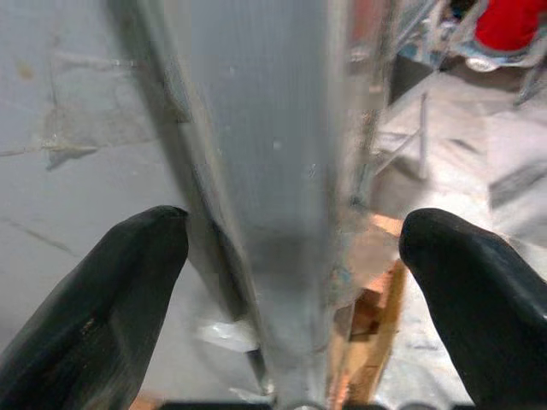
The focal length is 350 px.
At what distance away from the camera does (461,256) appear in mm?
76

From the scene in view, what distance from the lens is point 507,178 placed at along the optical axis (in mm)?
983

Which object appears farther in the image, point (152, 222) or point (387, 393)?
point (387, 393)

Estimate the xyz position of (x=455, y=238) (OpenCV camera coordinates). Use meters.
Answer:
(0.040, 0.007, 0.078)

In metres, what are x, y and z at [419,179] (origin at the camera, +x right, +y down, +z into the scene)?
(0.404, -0.073, 0.983)

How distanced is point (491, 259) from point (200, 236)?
0.079m

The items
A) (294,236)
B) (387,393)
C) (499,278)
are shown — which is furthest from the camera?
(387,393)

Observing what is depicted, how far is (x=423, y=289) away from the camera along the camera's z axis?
0.305 ft

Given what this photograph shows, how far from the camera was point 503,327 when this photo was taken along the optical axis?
6.4cm

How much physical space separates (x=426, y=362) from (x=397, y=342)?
0.073 meters

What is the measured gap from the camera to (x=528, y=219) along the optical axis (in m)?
0.939

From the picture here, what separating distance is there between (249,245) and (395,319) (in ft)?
2.626

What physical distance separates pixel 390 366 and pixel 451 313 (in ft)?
2.681

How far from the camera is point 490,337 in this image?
0.067 m

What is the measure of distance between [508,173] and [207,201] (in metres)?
1.124

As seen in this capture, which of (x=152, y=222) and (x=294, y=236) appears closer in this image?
(x=152, y=222)

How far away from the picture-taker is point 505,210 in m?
0.950

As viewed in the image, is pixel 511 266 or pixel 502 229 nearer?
pixel 511 266

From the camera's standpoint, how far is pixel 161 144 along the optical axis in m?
0.088

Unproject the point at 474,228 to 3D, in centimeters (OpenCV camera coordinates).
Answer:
(4.5, 0.5, 7.8)

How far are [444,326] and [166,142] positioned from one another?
0.269 feet

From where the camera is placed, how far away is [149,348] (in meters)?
0.080

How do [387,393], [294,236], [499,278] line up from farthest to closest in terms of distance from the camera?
1. [387,393]
2. [294,236]
3. [499,278]
